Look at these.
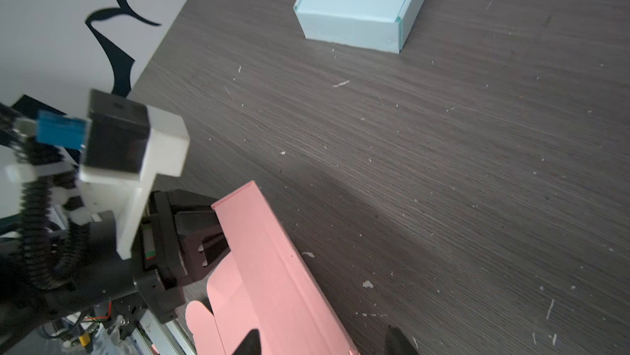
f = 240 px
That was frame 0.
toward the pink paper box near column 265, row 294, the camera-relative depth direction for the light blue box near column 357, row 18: closer
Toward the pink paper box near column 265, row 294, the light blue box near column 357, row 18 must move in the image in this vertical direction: down.
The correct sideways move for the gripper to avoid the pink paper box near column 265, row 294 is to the right.
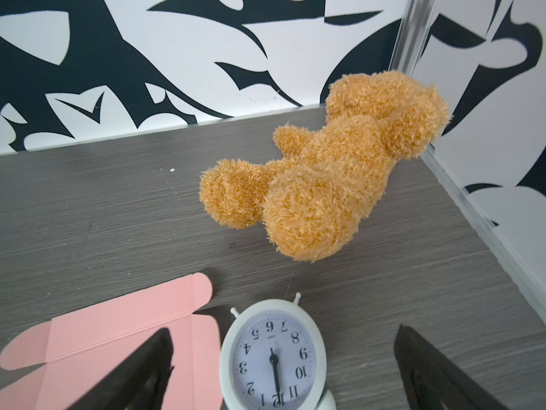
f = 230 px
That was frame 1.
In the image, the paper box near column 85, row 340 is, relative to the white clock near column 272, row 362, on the left.
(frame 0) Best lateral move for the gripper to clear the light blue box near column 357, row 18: left.
